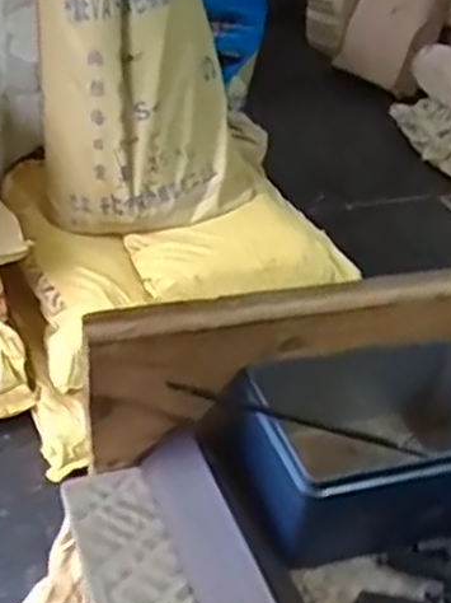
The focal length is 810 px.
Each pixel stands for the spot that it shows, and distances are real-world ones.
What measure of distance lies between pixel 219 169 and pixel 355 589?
1.417m

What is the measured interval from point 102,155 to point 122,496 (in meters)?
1.292

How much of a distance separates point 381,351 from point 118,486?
17.2 centimetres

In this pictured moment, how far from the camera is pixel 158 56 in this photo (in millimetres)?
1581

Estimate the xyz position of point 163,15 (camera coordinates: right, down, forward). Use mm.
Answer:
(-121, -553, 1571)

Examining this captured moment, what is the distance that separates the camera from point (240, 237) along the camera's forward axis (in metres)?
1.766

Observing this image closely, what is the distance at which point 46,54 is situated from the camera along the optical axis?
5.184ft

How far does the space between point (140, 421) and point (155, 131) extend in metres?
1.278

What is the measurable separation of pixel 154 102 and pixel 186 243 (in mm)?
313

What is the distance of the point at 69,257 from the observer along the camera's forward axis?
5.819ft

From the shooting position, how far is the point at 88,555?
412 millimetres

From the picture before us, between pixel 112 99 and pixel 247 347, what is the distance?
1239 millimetres

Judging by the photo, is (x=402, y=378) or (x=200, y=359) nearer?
(x=200, y=359)

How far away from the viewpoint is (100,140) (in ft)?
5.340

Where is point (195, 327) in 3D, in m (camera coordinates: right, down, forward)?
(-0.016, 0.014, 0.430)

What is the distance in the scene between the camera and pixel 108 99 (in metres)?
1.580

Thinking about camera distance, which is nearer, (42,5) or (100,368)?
(100,368)

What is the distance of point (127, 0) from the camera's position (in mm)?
1520

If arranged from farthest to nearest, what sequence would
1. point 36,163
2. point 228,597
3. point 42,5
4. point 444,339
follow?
point 36,163 > point 42,5 > point 444,339 > point 228,597

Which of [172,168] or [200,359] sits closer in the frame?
[200,359]

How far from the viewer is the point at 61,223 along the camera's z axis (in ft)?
5.774

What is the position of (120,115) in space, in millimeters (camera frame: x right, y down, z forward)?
(-210, -370, 1610)

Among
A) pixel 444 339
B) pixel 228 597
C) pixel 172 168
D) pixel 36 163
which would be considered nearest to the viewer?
pixel 228 597
